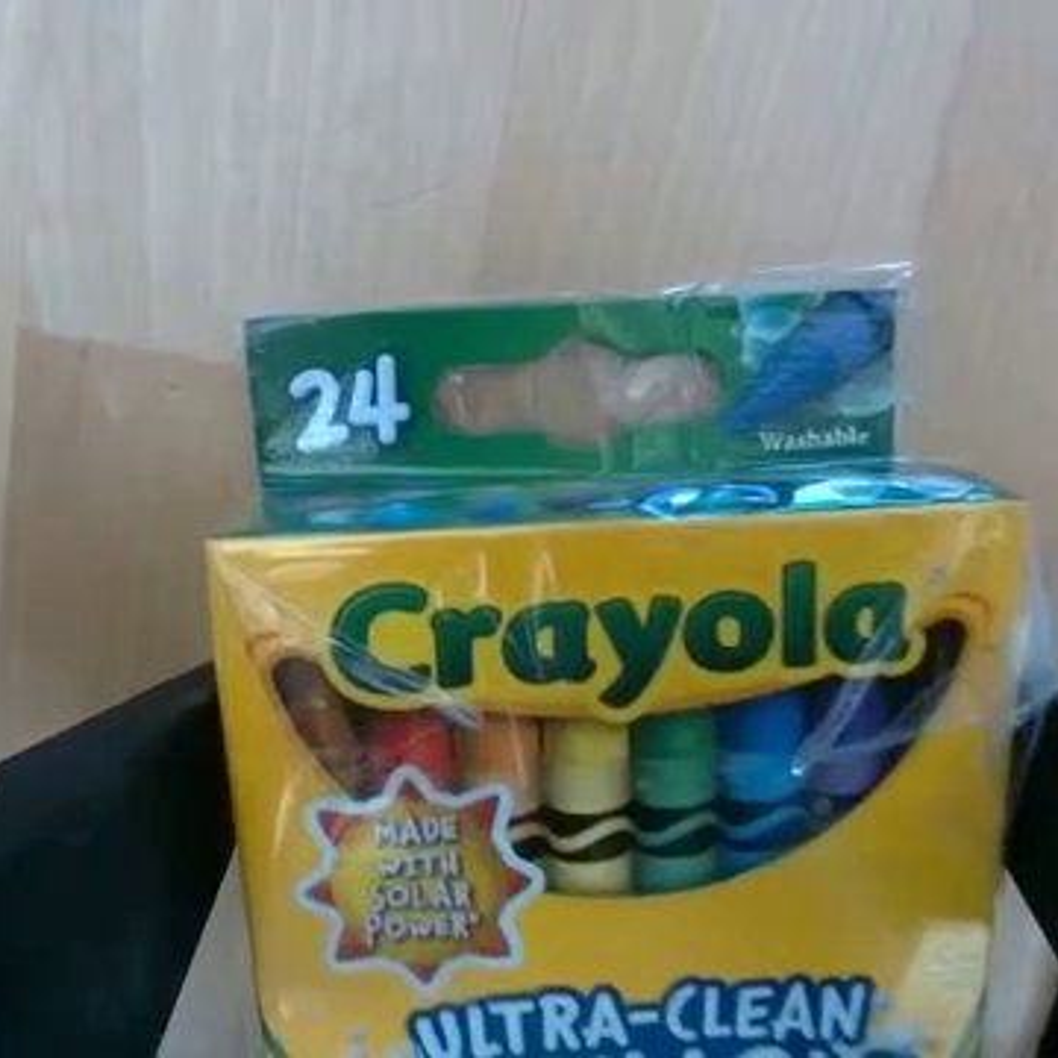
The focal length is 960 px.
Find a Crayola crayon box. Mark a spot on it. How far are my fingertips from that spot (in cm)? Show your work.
Where the fingertips would meet: at (596, 704), depth ≈ 11.0 cm
Crayola crayon box: at (612, 695), depth ≈ 7.9 cm
Ahead = object depth - fingertip depth = 7.9 - 11.0 = -3.1 cm
Right of the fingertips ≈ -0.1 cm
Down from the fingertips ≈ -0.6 cm
Straight-line distance = √(ahead² + right² + down²) = √((-3.1)² + (-0.1)² + (-0.6)²) = 3.2 cm
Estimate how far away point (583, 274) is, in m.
0.103
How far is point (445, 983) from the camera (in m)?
0.084
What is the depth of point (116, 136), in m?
0.097
